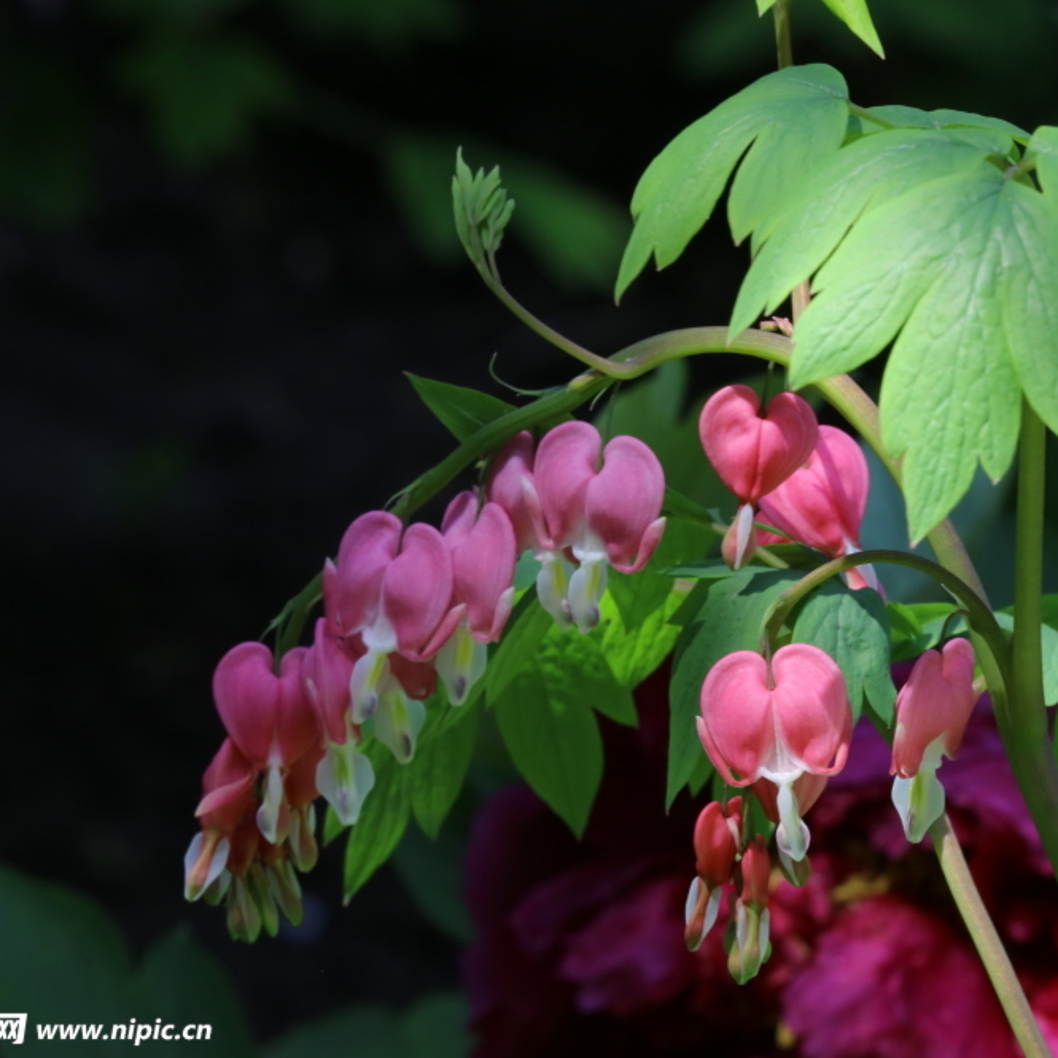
<question>Between the small green leaflet at 968,328 and the drooping flower cluster at 401,651, what's the distance in cm?</question>
<answer>11.1 centimetres</answer>
<question>What's the grasp width for the pink bleeding heart flower at 392,614 in cm?</question>
<answer>2.3 centimetres</answer>
<question>Give me the range from the camera to the pink bleeding heart flower at 392,614. (in cm)</question>
<answer>39.3 centimetres</answer>
<question>How far is the small green leaflet at 968,328 from where the picture was taken in cm?</question>
<answer>36.2 centimetres</answer>
<question>Please tell me how long the pink bleeding heart flower at 392,614 is. (in cm)</question>
<answer>4.2 centimetres</answer>
